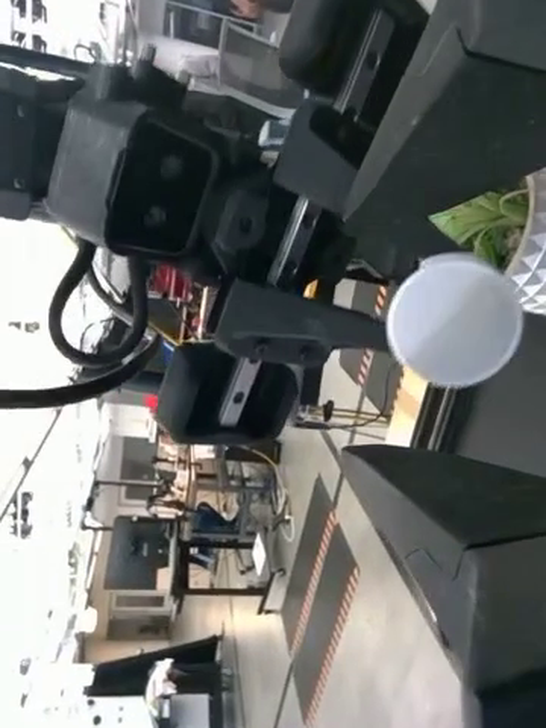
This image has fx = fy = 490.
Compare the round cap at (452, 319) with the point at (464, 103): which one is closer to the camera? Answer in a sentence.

It looks like the point at (464, 103) is nearer.

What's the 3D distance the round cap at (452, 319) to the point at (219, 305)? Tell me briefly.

About 11.0 centimeters.

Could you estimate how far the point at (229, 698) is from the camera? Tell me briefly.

Maybe 514.3 centimeters.

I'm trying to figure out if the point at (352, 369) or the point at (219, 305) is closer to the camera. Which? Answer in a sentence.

The point at (219, 305) is closer to the camera.

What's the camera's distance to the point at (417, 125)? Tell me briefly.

Depth: 7.1 centimeters.

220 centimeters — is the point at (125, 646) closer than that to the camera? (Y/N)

N

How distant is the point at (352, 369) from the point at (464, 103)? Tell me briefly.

Just about 307.4 centimeters.

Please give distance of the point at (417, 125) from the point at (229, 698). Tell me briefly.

Close to 625.7 centimeters.

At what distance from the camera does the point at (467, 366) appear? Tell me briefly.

Close to 8.9 centimeters.

